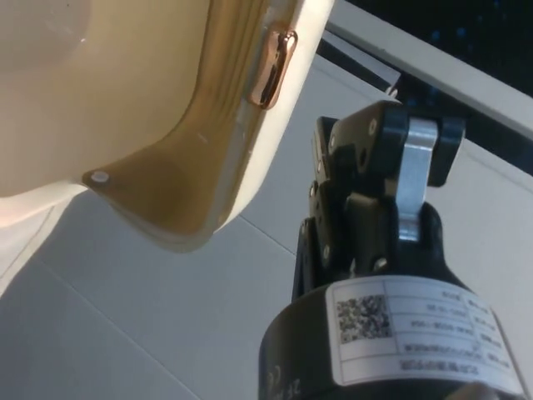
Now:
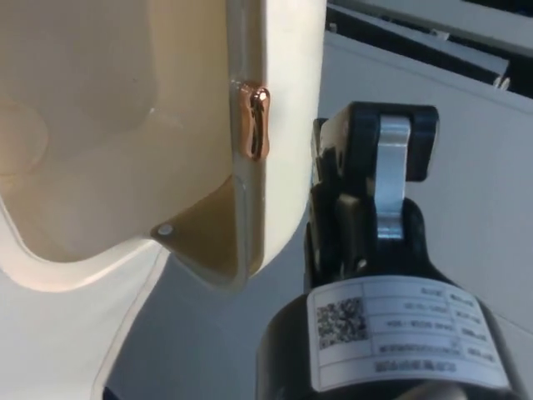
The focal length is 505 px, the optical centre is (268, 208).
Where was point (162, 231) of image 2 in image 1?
[97, 177]
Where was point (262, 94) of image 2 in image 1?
[291, 38]
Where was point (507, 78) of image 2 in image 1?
[396, 89]
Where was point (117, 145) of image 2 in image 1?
[37, 75]
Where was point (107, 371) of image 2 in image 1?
out of view
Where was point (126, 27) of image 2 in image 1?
out of view
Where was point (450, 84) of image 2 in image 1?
[348, 85]
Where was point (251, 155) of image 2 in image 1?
[260, 103]
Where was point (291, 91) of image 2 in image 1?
[306, 44]
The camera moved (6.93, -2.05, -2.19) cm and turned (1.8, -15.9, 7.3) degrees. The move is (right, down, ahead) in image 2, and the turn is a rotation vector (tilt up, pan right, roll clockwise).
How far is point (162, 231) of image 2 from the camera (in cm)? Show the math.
In image 1: (97, 177)
Lens distortion: small
Without the rotation = (97, 177) rotated by (-1.8, 15.9, -7.3) degrees = (242, 206)
Parallax in x = 242 - 162 = 80 px
Pixels from centre = 242 - 268 = -26 px
Depth = (focal length * move right - pixels from centre * move ahead) / parallax = (505 * 6.93 - (-26) * (-2.19)) / 80 = (3499.65 - 56.94) / 80 = 3442.71 / 80 = 43.0 cm
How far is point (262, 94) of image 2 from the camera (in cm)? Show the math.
In image 1: (291, 38)
Lens distortion: small
Without the rotation = (291, 38) rotated by (-1.8, 15.9, -7.3) degrees = (413, 37)
Parallax in x = 413 - 262 = 151 px
Pixels from centre = 413 - 268 = 145 px
Depth = (focal length * move right - pixels from centre * move ahead) / parallax = (505 * 6.93 - 145 * (-2.19)) / 151 = (3499.65 - (-317.55)) / 151 = 3817.2 / 151 = 25.3 cm
